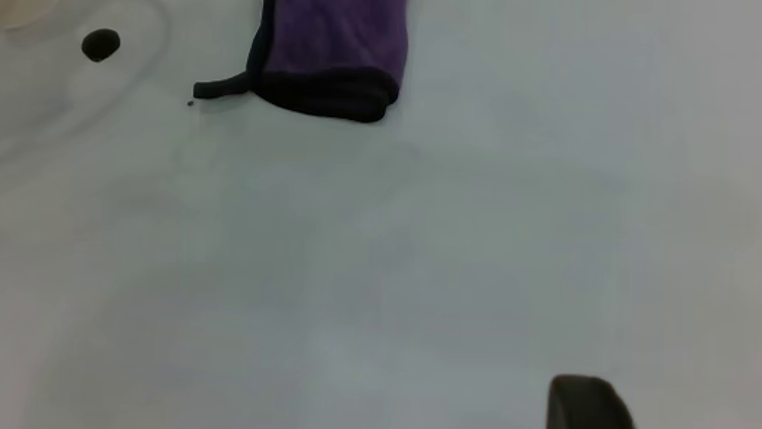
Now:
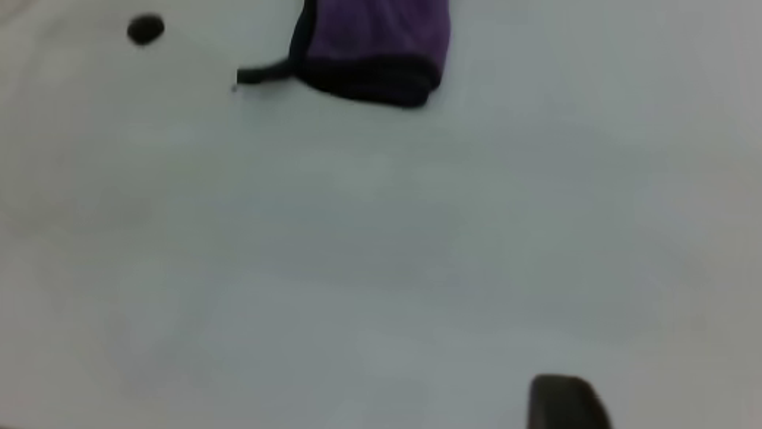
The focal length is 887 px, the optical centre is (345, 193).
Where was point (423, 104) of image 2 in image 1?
[380, 118]
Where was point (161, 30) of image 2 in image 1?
[117, 46]
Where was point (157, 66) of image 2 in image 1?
[114, 81]
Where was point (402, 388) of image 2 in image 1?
[362, 401]
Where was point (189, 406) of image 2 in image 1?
[144, 424]
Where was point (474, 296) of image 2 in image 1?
[433, 308]
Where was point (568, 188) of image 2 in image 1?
[525, 199]
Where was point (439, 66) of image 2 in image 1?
[397, 80]
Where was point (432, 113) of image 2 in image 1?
[389, 126]
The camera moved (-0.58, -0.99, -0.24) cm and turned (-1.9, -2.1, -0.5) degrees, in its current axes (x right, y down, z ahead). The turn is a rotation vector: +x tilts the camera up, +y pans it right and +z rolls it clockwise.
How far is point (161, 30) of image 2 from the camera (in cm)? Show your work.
Match in image 1: (117, 46)
Lens distortion: small
Corrected for the turn = (117, 46) rotated by (1.9, 2.1, 0.5) degrees = (151, 15)
Shift in y = 15 - 30 = -15 px
Pixels from centre = 15 - 193 = -178 px
Depth = (focal length · move down - pixels from centre · move ahead) / shift = (887 · (-0.99) - (-178) · (-0.24)) / (-15) = (-878.13 - 42.72) / (-15) = -920.85 / (-15) = 61.4 cm
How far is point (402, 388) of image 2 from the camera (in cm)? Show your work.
Match in image 1: (362, 401)
Lens distortion: small
Corrected for the turn = (362, 401) rotated by (1.9, 2.1, 0.5) degrees = (393, 371)
Shift in y = 371 - 388 = -17 px
Pixels from centre = 371 - 193 = 178 px
Depth = (focal length · move down - pixels from centre · move ahead) / shift = (887 · (-0.99) - 178 · (-0.24)) / (-17) = (-878.13 - (-42.72)) / (-17) = -835.41 / (-17) = 49.1 cm
